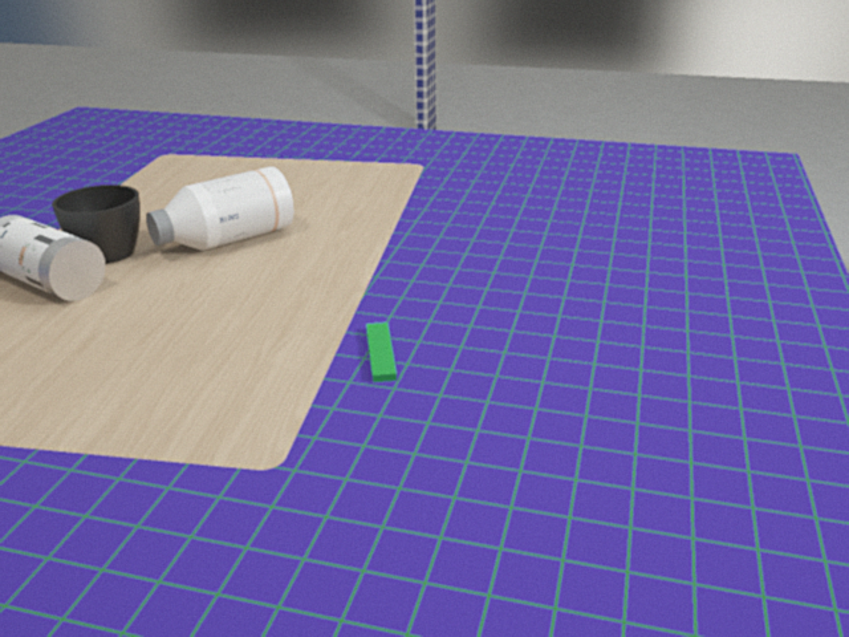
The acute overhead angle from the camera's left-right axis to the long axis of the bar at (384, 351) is 83 degrees.
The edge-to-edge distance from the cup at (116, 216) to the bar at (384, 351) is 247 mm.
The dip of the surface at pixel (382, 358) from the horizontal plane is 0 degrees.
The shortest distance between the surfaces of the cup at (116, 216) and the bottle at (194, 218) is 7 mm.
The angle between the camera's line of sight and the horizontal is 29 degrees.
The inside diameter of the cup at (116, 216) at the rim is 66 mm.
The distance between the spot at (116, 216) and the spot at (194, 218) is 63 mm.
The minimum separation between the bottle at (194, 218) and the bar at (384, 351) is 191 mm.
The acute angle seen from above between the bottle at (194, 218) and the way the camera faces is 53 degrees.
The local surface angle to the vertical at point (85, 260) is 0 degrees.
